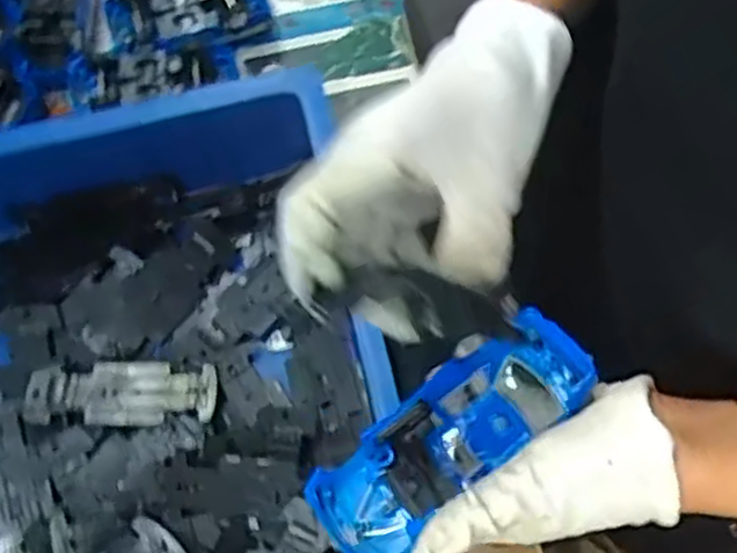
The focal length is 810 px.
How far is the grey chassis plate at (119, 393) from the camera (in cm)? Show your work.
Edges: (24, 393), (217, 393)
Actual span ≈ 13.5 cm
Apparent span = 217 - 24 = 193 px
Depth = focal length · actual span / apparent span = 810 · 13.5 / 193 = 56.7 cm
